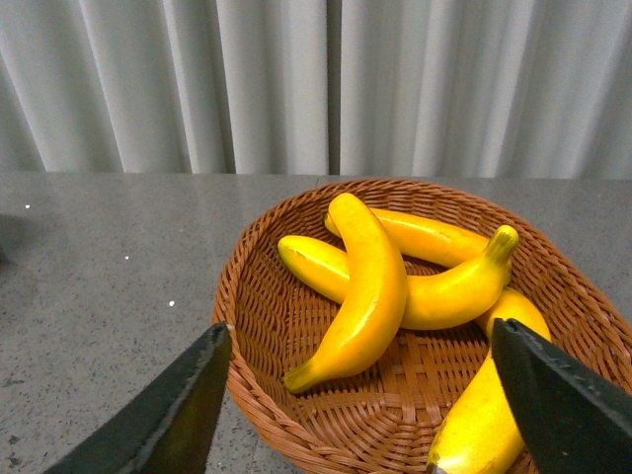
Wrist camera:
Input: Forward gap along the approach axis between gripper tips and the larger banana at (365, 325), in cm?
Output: roughly 11.0 centimetres
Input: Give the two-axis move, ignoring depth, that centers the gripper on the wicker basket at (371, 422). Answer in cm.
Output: 2.6 centimetres right, then 14.9 centimetres down
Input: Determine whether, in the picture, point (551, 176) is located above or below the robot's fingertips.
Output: above
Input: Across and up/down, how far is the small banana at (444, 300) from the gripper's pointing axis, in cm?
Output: 8.2 centimetres right, then 10.5 centimetres down
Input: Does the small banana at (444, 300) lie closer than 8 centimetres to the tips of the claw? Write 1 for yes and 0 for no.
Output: 0
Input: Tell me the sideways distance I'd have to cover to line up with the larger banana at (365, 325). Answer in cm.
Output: 2.2 centimetres right
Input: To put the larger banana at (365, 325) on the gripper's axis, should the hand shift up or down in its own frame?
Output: down
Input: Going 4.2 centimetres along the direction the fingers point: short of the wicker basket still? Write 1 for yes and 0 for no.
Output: 1
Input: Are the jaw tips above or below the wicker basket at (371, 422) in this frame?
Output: above
